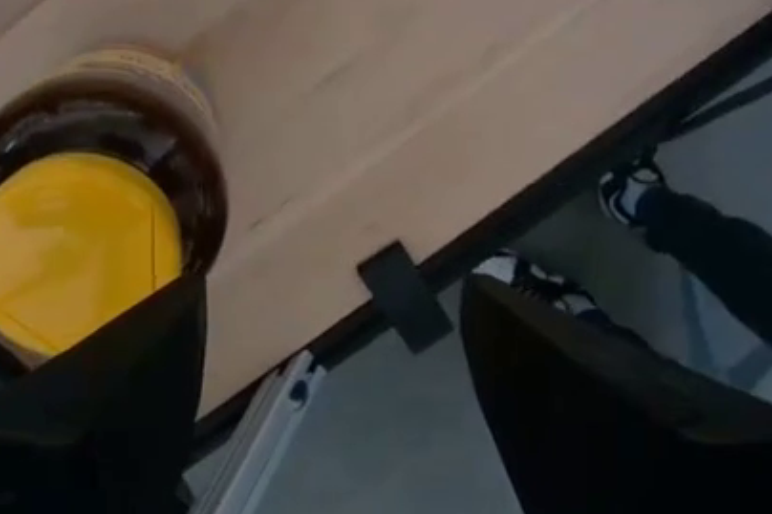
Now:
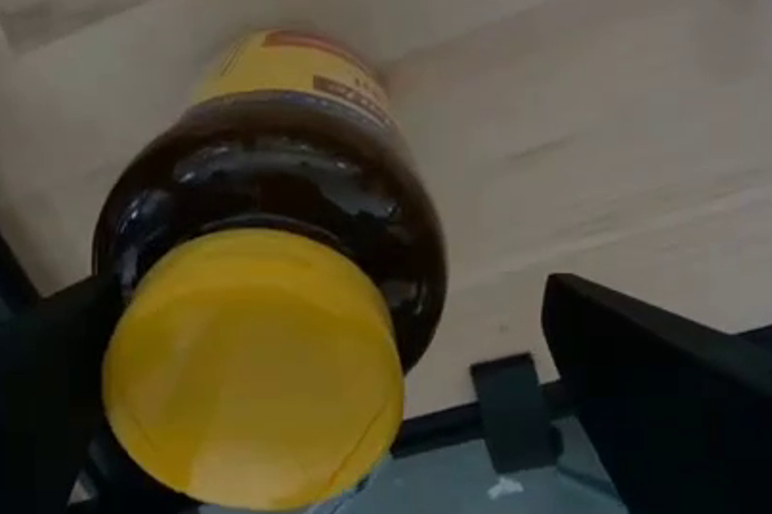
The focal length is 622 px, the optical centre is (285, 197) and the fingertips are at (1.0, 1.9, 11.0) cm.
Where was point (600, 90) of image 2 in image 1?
[364, 12]
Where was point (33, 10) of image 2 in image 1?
out of view
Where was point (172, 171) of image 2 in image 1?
out of view
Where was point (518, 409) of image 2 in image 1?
[407, 293]
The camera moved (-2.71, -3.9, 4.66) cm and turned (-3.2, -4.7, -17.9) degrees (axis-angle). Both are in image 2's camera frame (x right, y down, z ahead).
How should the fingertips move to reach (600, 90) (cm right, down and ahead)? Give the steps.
Match in image 1: (364, 12)
Lens distortion: small
With the camera's turn undone = (364, 12) rotated by (3.2, 4.7, 17.9) degrees = (478, 13)
Disparity in x = 478 - 600 = -122 px
Pixels from centre = 478 - 285 = 193 px
Depth = (focal length × move right - pixels from centre × move ahead) / disparity = (622 × (-2.71) - 193 × 4.66) / (-122) = (-1685.62 - 899.38) / (-122) = -2585 / (-122) = 21.2 cm
Right of the camera ≈ 10.9 cm
Down from the camera ≈ -3.7 cm
From the fingertips = (right, down, depth) - fingertips = (10.9, -3.7, 21.2) - (1.0, 1.9, 11.0) = (9.9, -5.6, 10.2) cm
Is that point where the fingertips would close? no
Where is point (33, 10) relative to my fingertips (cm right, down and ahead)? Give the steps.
Match in image 1: out of view, so can't triangulate
Depth ≈ 20.7 cm
Right of the camera = (x - centre x) × depth / focal length = (33 - 285) × 20.7 / 622 = -8.4 cm
Down from the camera = (y - centre y) × depth / focal length = (10 - 197) × 20.7 / 622 = -6.2 cm
From the fingertips = (right, down, depth) - fingertips = (-8.4, -6.2, 20.7) - (1.0, 1.9, 11.0) = (-9.4, -8.1, 9.7) cm
Is that point where the fingertips would close? no
